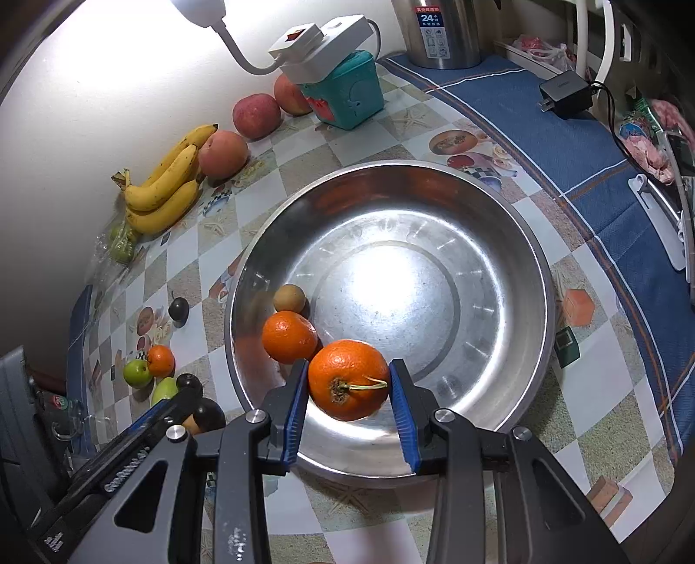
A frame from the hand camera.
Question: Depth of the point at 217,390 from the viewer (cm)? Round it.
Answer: 22 cm.

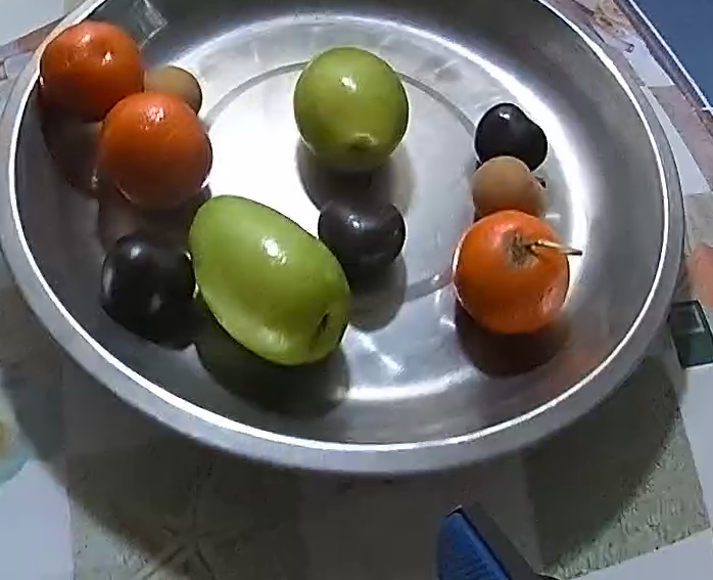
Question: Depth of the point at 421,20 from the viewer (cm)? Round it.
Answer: 26 cm.

